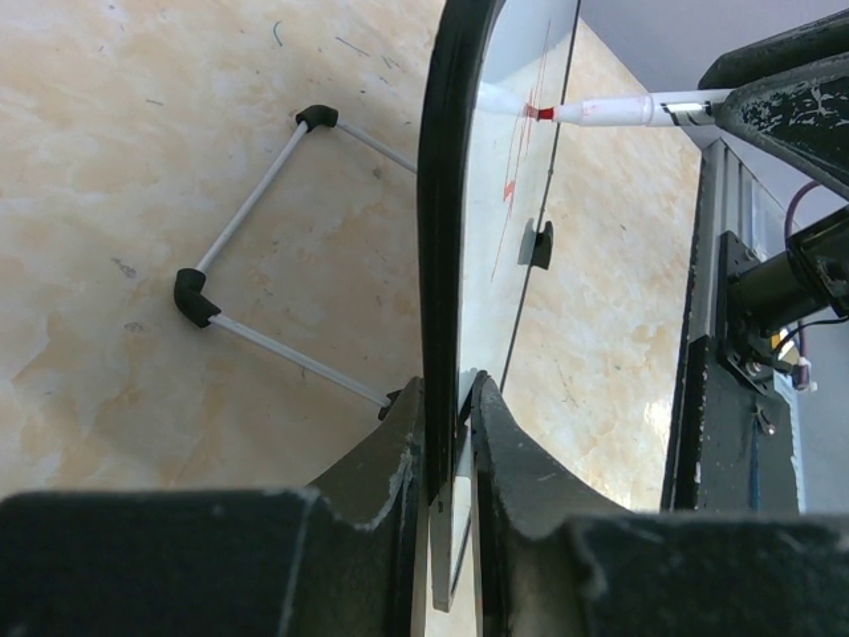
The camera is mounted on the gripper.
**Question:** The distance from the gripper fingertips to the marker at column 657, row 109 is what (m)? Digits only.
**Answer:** 0.10

